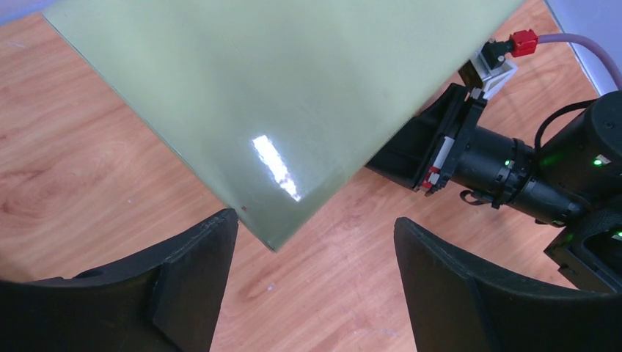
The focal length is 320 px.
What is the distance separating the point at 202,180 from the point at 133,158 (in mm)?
210

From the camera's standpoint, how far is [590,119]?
0.673 feet

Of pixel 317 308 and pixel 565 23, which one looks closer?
pixel 317 308

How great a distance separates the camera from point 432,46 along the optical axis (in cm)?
18.1

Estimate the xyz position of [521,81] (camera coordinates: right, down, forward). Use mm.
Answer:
(275, -132, 422)

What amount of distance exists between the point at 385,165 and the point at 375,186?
2.56 inches

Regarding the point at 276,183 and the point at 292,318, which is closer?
the point at 276,183

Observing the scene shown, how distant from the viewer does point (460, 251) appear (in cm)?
9.7

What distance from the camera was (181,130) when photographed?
0.139 meters

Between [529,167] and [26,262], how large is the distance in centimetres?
45.0

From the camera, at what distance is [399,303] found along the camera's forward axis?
355mm

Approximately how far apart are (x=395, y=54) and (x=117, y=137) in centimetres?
27.5

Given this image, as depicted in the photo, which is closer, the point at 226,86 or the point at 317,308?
the point at 226,86

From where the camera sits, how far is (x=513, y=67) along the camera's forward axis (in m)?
0.283

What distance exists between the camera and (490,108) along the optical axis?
0.407 m

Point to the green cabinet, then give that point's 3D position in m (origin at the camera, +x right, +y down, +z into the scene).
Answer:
[279,73], at (-0.018, -0.051, 0.152)

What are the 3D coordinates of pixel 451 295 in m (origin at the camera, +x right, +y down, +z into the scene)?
(0.036, 0.031, 0.084)

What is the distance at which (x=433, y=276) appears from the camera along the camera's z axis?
0.315 ft
